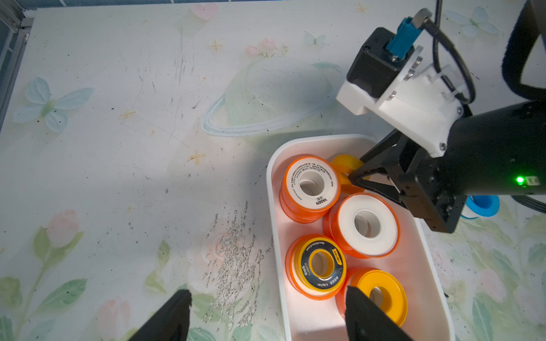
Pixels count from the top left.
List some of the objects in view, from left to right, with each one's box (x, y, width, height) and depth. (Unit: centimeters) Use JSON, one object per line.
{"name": "white plastic bin", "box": [267, 134, 188, 207], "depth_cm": 20.4}
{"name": "orange tape roll", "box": [280, 155, 60, 68], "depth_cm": 25.4}
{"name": "orange tape roll", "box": [285, 234, 62, 66], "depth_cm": 22.9}
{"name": "orange tape roll", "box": [336, 268, 72, 59], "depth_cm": 22.0}

